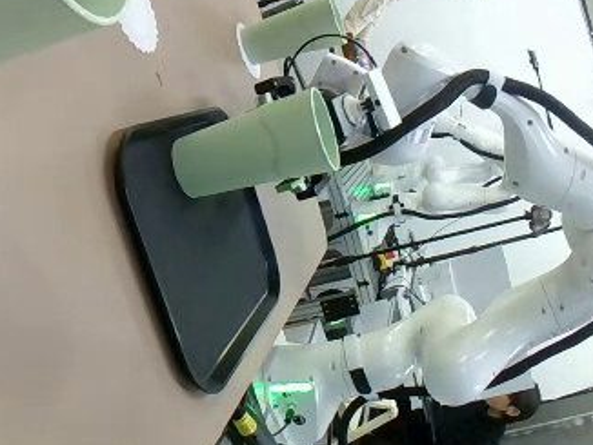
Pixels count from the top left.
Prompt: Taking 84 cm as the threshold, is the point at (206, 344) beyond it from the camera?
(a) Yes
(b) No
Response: (b)

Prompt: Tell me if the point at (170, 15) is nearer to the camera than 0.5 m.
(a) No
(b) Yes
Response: (a)

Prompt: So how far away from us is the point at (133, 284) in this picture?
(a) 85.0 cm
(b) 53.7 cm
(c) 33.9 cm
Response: (b)

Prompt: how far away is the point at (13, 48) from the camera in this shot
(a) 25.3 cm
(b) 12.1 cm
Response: (a)

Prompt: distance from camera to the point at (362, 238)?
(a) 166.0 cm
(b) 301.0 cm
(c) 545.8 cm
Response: (b)

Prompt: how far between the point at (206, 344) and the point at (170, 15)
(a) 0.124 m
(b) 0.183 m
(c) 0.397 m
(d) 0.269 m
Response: (c)

